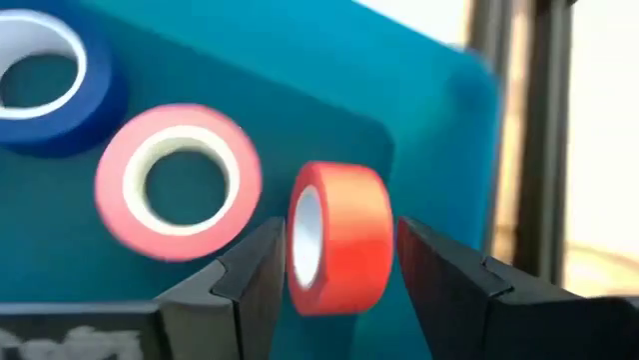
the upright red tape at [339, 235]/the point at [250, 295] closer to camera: the point at [250, 295]
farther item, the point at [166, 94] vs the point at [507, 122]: the point at [507, 122]
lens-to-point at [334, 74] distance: 159 millimetres
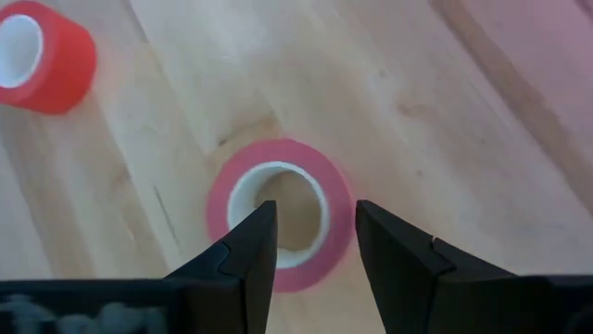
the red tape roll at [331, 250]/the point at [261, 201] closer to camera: the red tape roll at [331, 250]
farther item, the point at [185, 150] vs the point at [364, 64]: the point at [185, 150]
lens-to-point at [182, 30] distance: 169 millimetres
